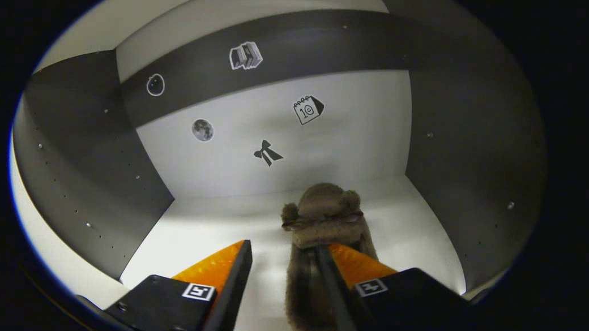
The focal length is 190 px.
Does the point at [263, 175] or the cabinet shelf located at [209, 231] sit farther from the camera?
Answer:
the point at [263, 175]
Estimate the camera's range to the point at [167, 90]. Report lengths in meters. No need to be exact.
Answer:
0.23 m
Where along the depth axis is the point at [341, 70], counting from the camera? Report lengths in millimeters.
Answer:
217 mm
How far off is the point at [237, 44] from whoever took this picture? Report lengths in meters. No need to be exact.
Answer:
0.19 m
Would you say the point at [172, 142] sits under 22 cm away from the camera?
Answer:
no
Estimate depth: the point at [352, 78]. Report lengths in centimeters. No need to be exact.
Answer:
22 cm
